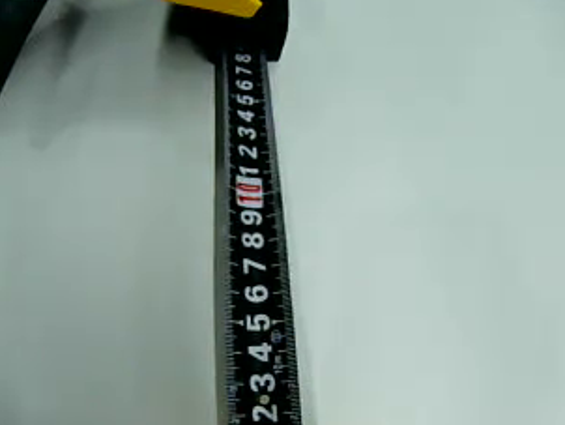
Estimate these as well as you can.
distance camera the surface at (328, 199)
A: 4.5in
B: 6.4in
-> B
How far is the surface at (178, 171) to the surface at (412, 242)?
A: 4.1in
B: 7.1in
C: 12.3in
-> A
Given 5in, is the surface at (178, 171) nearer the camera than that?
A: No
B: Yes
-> A
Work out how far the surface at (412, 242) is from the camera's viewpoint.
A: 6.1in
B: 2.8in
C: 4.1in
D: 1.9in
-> A
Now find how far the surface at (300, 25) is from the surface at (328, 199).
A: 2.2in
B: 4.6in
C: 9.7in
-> B
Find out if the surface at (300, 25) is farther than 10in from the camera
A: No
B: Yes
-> A
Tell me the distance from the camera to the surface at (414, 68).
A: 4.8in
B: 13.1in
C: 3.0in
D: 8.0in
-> D
